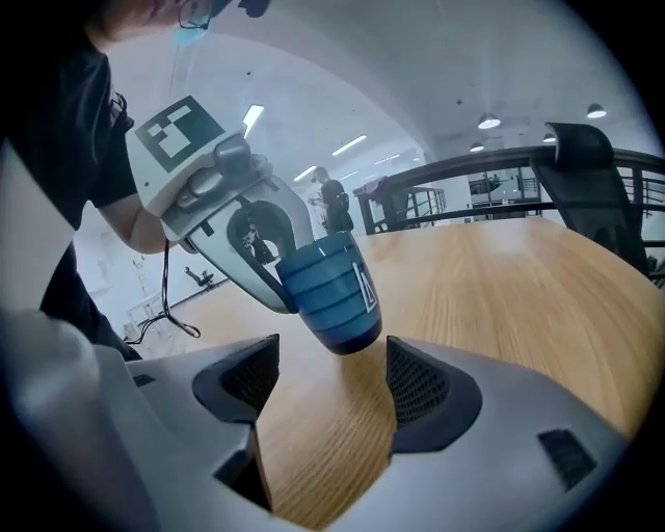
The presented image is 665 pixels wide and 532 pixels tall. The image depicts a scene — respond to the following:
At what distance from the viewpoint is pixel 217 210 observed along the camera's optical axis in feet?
0.385

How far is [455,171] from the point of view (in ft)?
1.702

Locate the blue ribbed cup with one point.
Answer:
(334, 295)

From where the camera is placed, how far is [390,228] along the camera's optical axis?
82.3 centimetres

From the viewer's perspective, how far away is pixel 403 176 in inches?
26.46

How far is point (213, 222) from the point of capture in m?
0.116

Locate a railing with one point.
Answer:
[488, 167]

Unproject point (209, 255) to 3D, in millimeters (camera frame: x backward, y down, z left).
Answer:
(-115, -6, 108)

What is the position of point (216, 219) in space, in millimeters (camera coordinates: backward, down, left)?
(-117, -38, 104)

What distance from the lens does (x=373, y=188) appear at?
74.7cm

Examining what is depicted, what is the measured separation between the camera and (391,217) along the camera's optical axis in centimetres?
80.2

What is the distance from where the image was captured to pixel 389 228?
82.5cm
